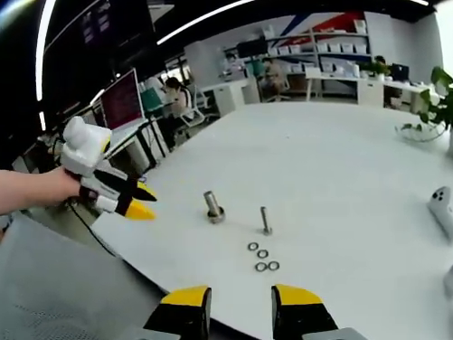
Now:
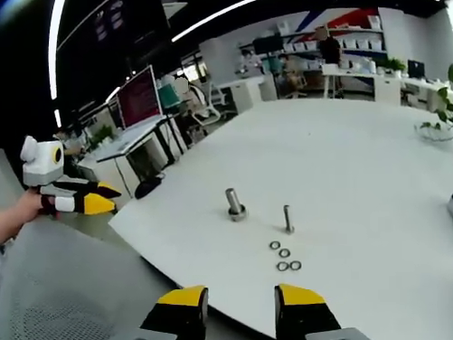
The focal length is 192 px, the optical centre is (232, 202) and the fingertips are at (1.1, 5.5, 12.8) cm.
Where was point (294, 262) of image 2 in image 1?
[272, 262]
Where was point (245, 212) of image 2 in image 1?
[224, 214]
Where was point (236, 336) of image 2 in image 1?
[220, 338]
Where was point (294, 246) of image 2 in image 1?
[272, 247]
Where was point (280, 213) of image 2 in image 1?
[258, 215]
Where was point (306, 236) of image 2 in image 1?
[285, 236]
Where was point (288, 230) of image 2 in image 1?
[266, 231]
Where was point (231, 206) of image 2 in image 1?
[210, 209]
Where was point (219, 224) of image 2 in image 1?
[198, 227]
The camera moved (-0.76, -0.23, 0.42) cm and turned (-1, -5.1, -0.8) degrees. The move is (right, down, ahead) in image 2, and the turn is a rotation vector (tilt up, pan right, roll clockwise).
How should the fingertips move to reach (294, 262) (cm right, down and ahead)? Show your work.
Match in image 1: (272, 262)
Lens distortion: small
Corrected for the turn = (272, 262) rotated by (1, 5.1, 0.8) degrees = (289, 260)
Shift in x = 289 - 294 = -5 px, too small to triangulate
Depth ≈ 27.5 cm
Right of the camera ≈ 9.5 cm
Down from the camera ≈ 9.1 cm
From the fingertips = (right, down, depth) - fingertips = (9.5, 9.1, 27.5) - (1.1, 5.5, 12.8) = (8.4, 3.6, 14.7) cm
Between the fingers? no
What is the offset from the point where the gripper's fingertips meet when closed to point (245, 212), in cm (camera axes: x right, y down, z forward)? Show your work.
Match in image 1: (224, 214)
Lens distortion: small
Corrected for the turn = (224, 214) rotated by (1, 5.1, 0.8) degrees = (241, 211)
Shift in x = 241 - 245 = -4 px, too small to triangulate
Depth ≈ 38.2 cm
Right of the camera ≈ 2.5 cm
Down from the camera ≈ 1.8 cm
From the fingertips = (right, down, depth) - fingertips = (2.5, 1.8, 38.2) - (1.1, 5.5, 12.8) = (1.4, -3.7, 25.4) cm
Between the fingers? no
